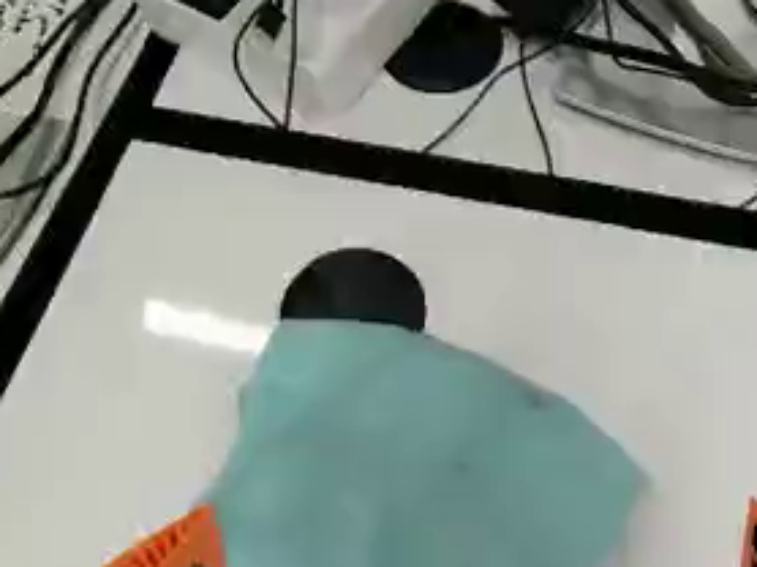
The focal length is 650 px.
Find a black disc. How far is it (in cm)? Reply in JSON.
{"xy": [349, 284], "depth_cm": 39.9}
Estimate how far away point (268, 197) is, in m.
0.421
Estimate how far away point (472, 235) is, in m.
0.413
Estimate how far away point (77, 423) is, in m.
0.365
